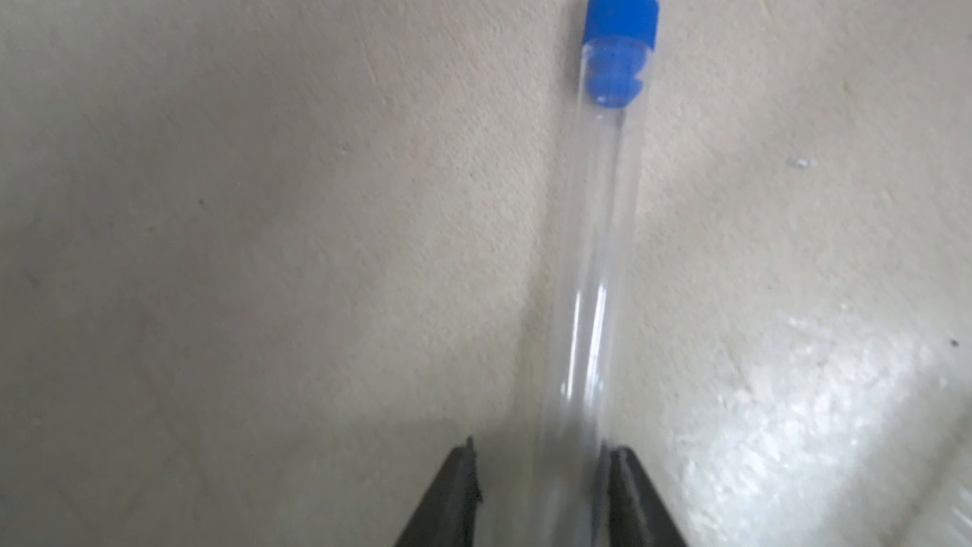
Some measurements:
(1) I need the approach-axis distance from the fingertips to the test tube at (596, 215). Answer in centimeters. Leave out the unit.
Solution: 3.0
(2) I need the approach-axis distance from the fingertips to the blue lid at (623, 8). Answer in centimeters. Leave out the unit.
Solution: 4.4
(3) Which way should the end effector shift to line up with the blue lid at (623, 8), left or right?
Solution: right
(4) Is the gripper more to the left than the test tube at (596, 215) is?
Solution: yep
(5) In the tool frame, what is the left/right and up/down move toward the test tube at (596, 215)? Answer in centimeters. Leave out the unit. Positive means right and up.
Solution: [1.3, 4.1]
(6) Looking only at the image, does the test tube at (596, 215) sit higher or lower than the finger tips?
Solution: higher
